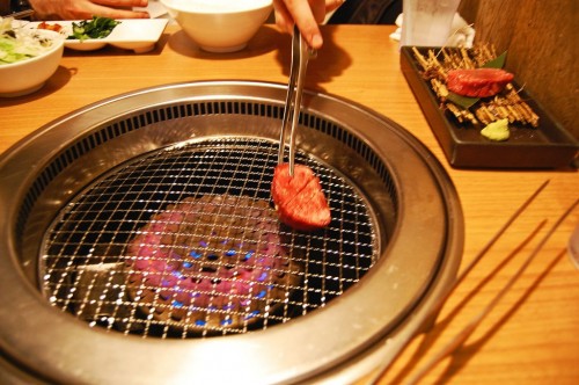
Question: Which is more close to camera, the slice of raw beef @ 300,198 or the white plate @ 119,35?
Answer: slice of raw beef

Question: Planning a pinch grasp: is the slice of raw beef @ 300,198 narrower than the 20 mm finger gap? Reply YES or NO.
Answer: NO

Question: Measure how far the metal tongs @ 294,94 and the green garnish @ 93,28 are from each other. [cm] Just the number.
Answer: 30.5

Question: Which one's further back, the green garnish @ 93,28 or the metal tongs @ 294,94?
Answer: green garnish

